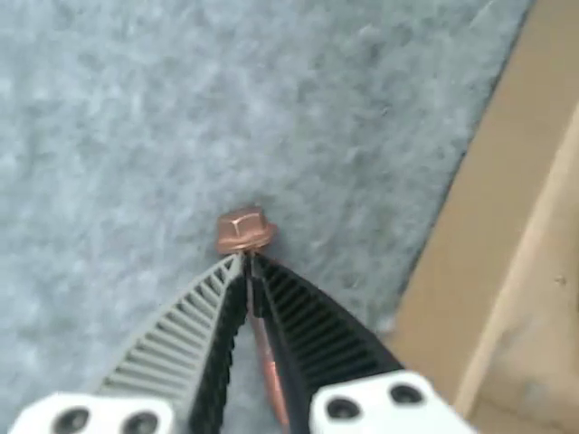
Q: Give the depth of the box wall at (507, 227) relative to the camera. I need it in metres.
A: 0.110 metres
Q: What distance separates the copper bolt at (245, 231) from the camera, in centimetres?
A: 11.3 centimetres
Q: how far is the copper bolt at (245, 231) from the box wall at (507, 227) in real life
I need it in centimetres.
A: 7.1 centimetres
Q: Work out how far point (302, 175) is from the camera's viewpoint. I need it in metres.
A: 0.124 metres
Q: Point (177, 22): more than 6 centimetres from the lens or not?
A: yes
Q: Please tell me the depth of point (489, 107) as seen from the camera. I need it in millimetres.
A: 137 millimetres
